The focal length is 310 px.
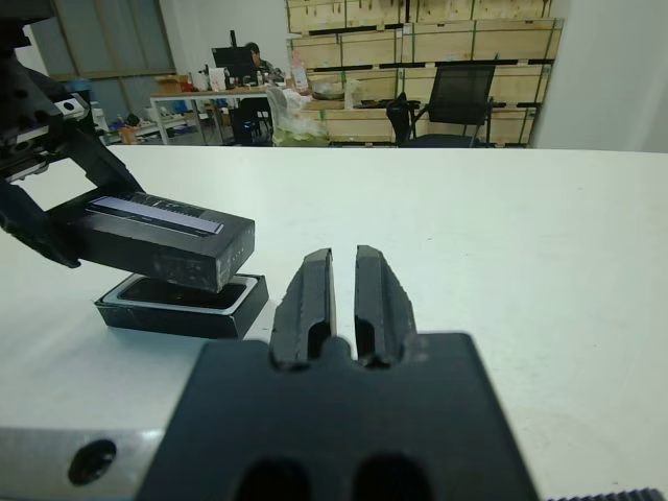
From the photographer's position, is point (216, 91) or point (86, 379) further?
point (216, 91)

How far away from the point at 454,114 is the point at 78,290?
2.49 m

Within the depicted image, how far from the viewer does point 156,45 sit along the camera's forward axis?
4.06 meters

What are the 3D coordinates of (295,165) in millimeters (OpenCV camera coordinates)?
(-91, -190, 575)

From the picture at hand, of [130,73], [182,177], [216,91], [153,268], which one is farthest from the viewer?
[130,73]

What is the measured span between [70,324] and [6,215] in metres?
0.09

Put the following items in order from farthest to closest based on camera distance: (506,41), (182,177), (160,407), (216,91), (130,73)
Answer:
(130,73), (216,91), (506,41), (182,177), (160,407)

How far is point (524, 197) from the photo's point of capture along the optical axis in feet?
1.26

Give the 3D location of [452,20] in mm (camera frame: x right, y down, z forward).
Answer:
(819, -1889, 2337)

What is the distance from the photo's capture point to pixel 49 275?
282mm

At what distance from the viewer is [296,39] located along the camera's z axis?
2.72 metres

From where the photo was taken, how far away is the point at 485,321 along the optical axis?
0.21m

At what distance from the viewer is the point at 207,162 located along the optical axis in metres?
0.62

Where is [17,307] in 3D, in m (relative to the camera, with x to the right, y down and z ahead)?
(-0.264, 0.032, 0.241)

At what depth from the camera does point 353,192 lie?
1.420 ft

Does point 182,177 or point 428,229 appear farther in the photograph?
point 182,177

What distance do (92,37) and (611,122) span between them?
510.3 centimetres

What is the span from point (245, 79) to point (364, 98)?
1720mm

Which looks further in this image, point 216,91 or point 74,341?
point 216,91

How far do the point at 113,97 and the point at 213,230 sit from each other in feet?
16.23

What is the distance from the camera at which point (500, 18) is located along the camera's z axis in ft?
7.20

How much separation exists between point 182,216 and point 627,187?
52.5cm

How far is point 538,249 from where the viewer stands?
281 millimetres
